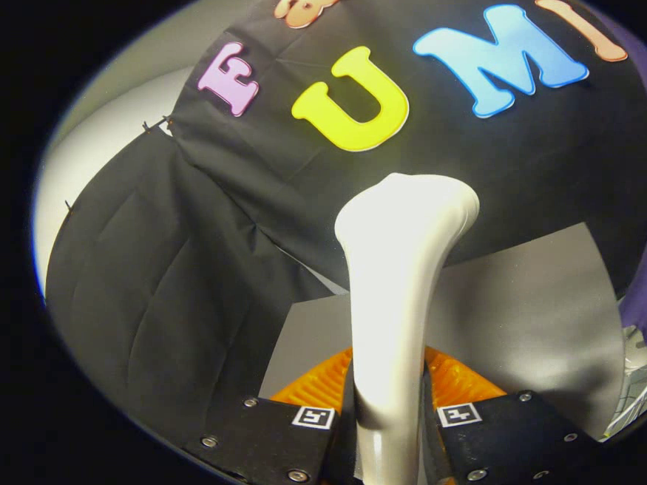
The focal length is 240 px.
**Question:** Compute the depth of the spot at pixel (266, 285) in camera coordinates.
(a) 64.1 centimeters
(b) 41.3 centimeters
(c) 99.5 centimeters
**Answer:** (c) 99.5 centimeters

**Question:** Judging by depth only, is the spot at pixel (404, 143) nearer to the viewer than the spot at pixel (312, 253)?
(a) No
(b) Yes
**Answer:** (b) Yes

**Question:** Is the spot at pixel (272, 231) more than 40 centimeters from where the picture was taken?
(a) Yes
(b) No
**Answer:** (a) Yes

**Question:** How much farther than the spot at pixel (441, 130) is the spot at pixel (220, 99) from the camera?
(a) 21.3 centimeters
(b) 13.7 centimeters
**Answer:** (a) 21.3 centimeters

